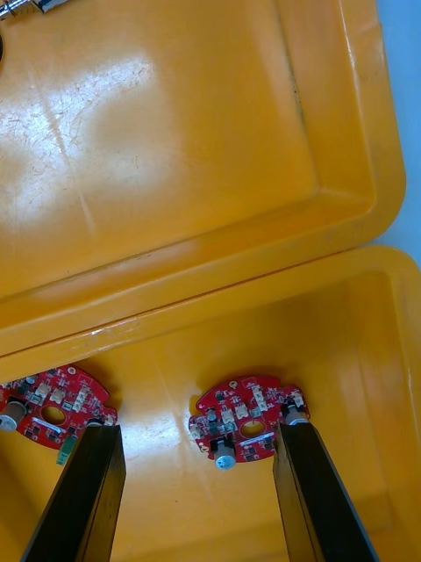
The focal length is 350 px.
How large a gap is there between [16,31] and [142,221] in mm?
132

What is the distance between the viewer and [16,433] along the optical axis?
0.280 m

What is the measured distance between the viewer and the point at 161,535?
0.308m

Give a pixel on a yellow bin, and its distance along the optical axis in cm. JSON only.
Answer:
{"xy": [368, 333], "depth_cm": 22.9}

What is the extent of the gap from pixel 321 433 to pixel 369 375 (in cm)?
6.6

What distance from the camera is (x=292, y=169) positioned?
22.3 cm

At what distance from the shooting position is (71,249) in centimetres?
23.8

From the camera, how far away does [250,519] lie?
30.4 cm

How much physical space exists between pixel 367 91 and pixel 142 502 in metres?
0.341

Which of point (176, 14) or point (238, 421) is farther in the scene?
point (238, 421)

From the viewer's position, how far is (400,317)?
0.597 feet

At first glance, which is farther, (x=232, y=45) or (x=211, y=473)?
(x=211, y=473)

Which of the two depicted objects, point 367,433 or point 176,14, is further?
point 367,433

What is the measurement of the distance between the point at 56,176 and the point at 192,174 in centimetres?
8.9

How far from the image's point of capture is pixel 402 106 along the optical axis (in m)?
0.216

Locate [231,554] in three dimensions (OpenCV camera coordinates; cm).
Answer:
(2.7, 25.8, 31.2)

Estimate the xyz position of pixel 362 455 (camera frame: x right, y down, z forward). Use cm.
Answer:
(13.5, 15.4, 28.7)

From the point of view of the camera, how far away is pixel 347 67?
151mm
